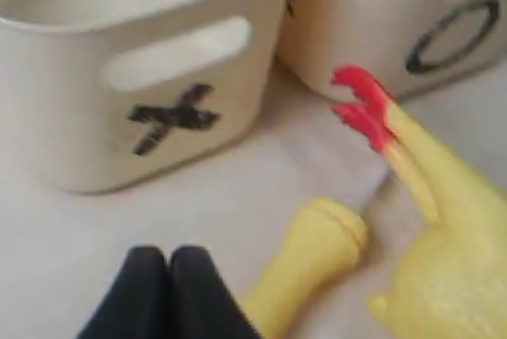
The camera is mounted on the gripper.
**Question:** How far must the arm move sideways so the gripper is aligned with the rubber chicken at [485, 309]? Tell me briefly.
**Answer:** About 130 millimetres right, I think.

**Question:** if the hand moves 100 millimetres straight ahead, does it still fall short of the rubber chicken at [485, 309]
**Answer:** Yes

